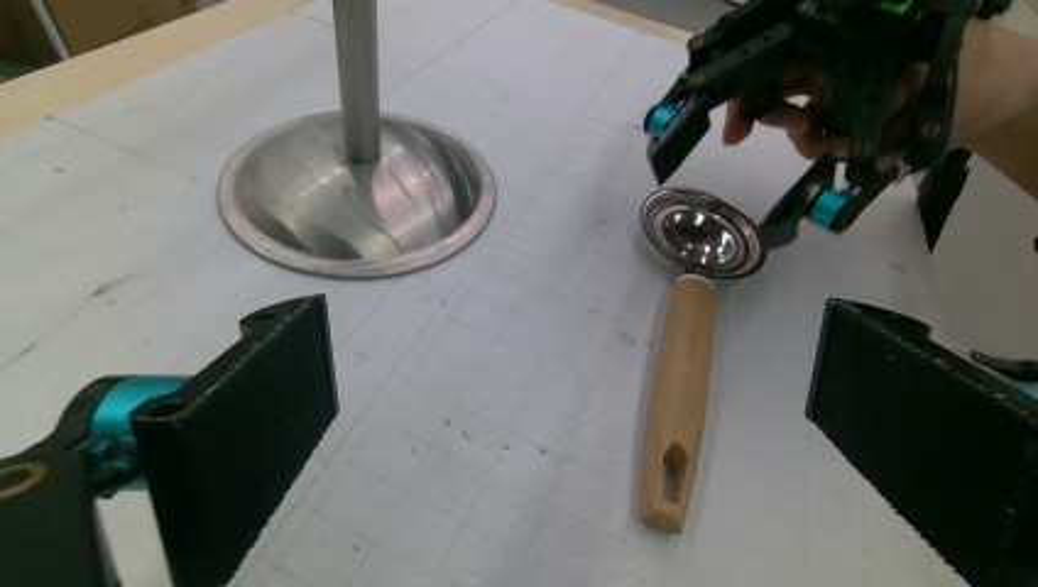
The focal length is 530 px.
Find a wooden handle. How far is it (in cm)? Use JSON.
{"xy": [686, 343], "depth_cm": 23.3}
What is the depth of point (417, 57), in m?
0.410
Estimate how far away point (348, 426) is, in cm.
20.0
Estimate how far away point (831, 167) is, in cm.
21.8
